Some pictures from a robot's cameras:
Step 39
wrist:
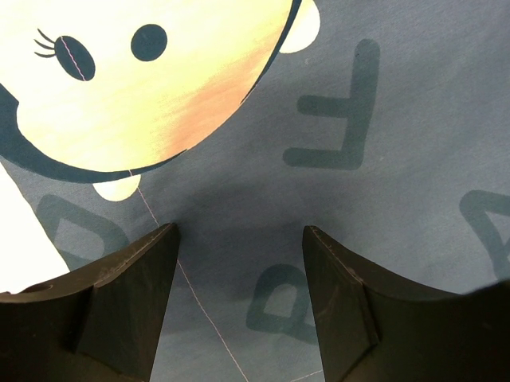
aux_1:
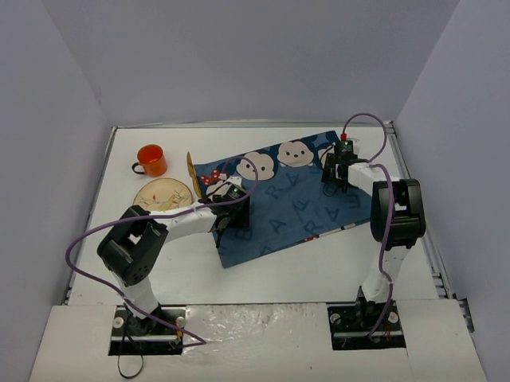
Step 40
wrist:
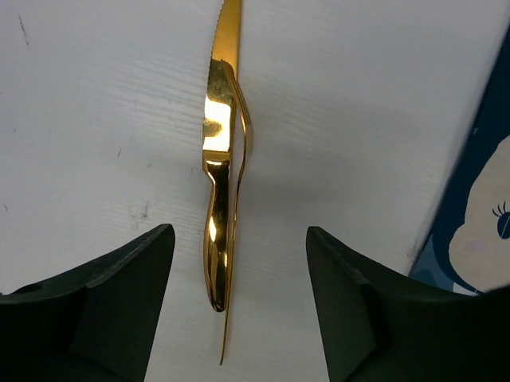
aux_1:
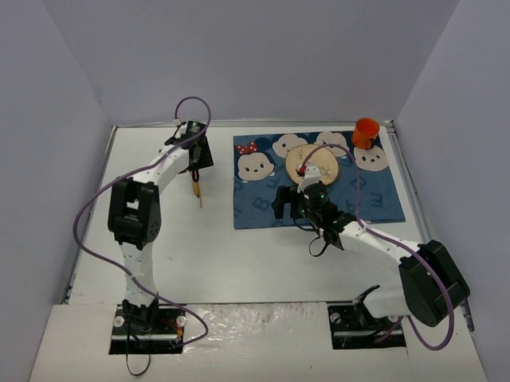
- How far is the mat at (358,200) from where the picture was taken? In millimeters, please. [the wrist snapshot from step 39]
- 150 millimeters
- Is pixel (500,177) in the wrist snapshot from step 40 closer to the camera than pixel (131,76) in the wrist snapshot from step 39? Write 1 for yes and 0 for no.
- 0
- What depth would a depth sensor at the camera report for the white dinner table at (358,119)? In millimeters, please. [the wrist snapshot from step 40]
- 199 millimeters
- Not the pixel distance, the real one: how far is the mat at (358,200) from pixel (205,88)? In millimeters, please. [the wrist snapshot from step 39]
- 88 millimeters
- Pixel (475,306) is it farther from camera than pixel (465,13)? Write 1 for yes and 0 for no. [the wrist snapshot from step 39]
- 0
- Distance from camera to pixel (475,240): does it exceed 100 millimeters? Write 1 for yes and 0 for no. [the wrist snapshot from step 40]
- 1
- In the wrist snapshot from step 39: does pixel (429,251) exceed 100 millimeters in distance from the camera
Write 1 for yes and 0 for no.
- 1
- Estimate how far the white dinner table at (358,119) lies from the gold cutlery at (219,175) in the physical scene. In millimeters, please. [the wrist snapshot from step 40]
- 96 millimeters
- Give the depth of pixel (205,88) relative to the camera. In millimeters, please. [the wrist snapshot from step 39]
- 131 millimeters
